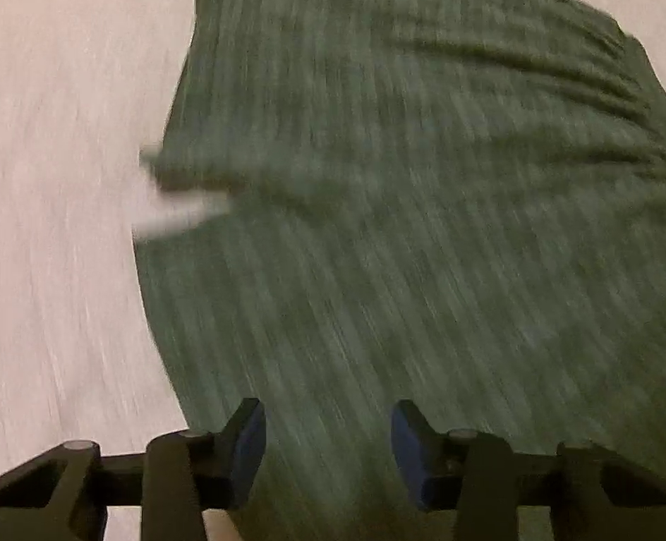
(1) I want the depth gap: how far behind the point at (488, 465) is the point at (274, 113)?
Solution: 219 mm
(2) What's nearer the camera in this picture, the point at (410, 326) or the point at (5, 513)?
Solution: The point at (5, 513)
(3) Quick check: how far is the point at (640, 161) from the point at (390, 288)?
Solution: 193 mm
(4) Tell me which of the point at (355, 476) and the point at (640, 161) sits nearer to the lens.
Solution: The point at (355, 476)
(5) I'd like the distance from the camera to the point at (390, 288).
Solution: 270 mm
